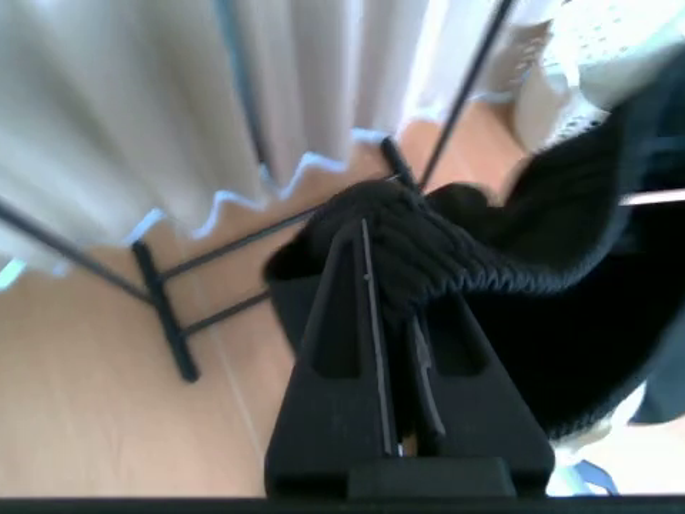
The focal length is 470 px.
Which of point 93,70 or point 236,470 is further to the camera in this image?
point 236,470

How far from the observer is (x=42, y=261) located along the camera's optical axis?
47.21 inches

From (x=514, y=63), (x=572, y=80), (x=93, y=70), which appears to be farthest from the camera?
(x=514, y=63)

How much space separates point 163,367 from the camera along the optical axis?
1186 millimetres

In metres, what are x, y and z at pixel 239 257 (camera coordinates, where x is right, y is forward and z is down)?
(-0.284, 1.287, 0.002)

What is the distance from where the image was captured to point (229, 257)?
1.287m

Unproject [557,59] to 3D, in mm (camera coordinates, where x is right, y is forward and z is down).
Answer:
(534, 1152, -492)

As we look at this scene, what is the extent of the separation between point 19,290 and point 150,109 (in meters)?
0.714

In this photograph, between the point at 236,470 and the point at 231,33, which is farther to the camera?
the point at 236,470

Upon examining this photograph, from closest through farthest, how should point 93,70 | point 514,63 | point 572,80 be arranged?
point 93,70 → point 572,80 → point 514,63

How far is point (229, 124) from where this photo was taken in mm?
993

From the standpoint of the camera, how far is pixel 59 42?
67.6 cm

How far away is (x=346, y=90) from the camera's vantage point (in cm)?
106.7

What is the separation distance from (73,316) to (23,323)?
0.416 feet

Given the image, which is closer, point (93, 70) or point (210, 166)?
point (93, 70)

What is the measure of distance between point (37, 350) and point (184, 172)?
1.986 feet

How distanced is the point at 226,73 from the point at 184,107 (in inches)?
6.62

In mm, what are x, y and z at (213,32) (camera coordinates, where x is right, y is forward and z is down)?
(-208, 751, -362)

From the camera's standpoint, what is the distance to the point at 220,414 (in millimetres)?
1151

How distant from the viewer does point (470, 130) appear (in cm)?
143.0

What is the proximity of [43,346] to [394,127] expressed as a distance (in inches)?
43.55

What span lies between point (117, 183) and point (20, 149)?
10.19 inches

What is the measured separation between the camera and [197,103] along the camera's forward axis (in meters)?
0.938
